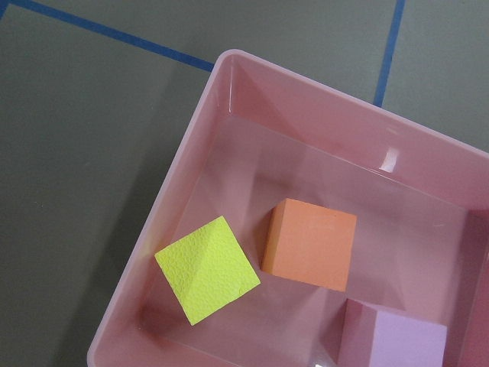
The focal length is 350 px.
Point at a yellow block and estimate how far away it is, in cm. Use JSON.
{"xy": [207, 269], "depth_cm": 27.4}
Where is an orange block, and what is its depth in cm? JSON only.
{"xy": [310, 245], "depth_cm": 28.5}
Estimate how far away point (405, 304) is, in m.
0.346
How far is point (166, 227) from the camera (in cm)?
29.4
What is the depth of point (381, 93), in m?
0.384
